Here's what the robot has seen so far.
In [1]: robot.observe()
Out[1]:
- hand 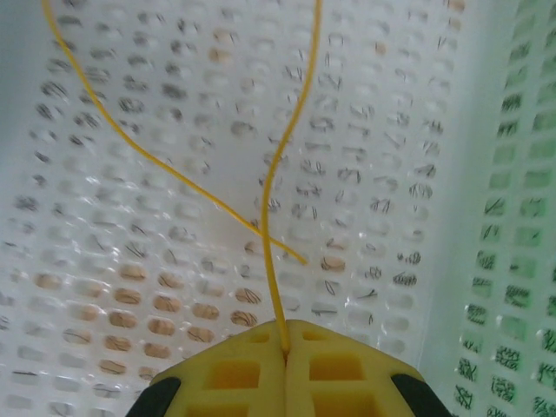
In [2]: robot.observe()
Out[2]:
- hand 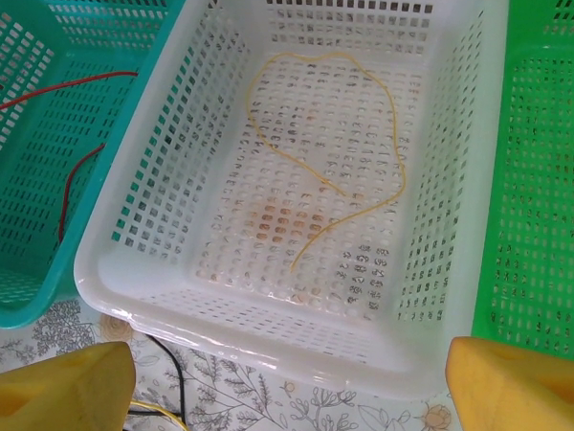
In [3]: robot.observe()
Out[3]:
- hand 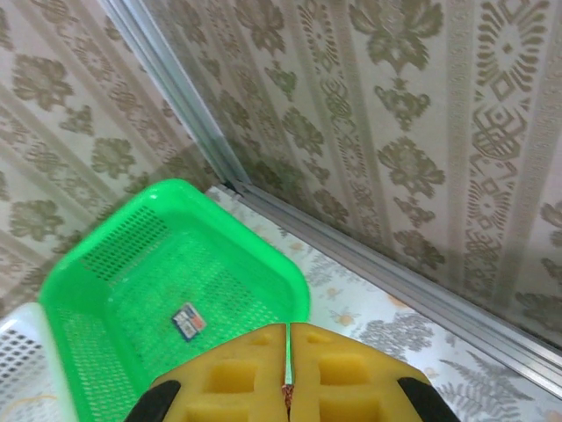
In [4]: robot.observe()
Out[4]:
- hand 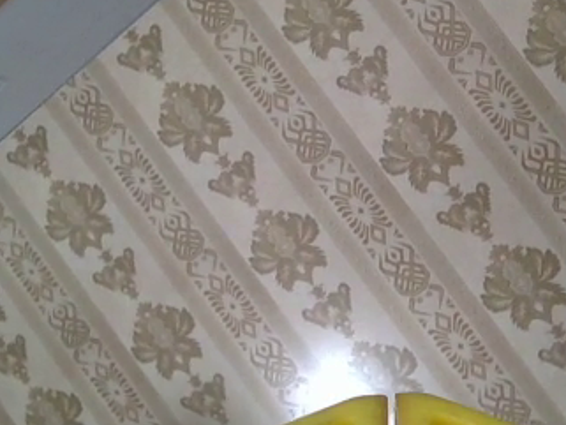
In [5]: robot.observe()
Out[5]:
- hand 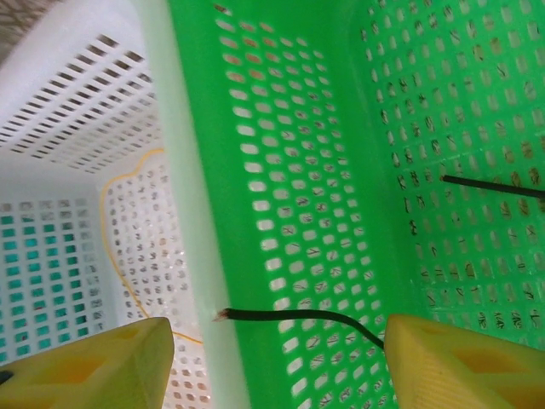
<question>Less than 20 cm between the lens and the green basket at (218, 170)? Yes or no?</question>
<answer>Yes</answer>
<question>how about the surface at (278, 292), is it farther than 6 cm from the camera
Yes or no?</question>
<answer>Yes</answer>
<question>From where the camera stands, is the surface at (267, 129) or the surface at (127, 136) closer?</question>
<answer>The surface at (267, 129)</answer>
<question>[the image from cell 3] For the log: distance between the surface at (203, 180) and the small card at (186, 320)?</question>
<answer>28.4 cm</answer>
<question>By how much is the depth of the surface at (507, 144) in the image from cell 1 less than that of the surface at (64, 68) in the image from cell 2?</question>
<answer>34.5 cm</answer>
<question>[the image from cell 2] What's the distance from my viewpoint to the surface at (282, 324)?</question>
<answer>28.3 cm</answer>
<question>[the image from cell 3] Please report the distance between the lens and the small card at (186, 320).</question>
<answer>47.7 cm</answer>
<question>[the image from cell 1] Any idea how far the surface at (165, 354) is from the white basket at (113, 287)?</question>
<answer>3.4 cm</answer>
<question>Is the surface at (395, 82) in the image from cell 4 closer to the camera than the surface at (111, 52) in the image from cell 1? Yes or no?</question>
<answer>No</answer>
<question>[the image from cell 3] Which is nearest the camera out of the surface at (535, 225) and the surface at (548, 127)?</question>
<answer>The surface at (548, 127)</answer>
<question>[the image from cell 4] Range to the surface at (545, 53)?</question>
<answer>49.4 cm</answer>
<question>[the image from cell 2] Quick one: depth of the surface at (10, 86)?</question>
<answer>43.4 cm</answer>
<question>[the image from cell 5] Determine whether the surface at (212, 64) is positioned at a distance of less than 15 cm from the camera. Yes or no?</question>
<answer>Yes</answer>
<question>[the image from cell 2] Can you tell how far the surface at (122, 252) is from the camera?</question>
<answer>29.0 cm</answer>
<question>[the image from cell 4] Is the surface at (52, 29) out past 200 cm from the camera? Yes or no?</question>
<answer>Yes</answer>
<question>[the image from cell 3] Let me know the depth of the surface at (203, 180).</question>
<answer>66.6 cm</answer>
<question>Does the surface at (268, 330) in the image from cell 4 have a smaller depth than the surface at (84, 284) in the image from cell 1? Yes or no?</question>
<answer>No</answer>
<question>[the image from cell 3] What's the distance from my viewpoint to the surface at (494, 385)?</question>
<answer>31.8 cm</answer>
